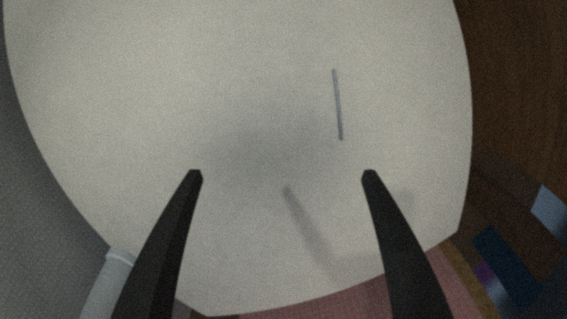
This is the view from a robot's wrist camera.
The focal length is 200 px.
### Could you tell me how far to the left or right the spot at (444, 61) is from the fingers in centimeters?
18.1 to the right

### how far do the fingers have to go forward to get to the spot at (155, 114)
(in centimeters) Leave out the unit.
8.4

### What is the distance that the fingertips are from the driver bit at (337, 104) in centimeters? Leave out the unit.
10.5

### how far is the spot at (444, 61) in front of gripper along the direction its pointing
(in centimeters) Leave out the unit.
11.8

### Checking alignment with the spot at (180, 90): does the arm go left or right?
left

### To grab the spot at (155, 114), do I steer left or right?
left

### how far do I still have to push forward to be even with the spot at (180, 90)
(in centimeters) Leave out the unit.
9.1

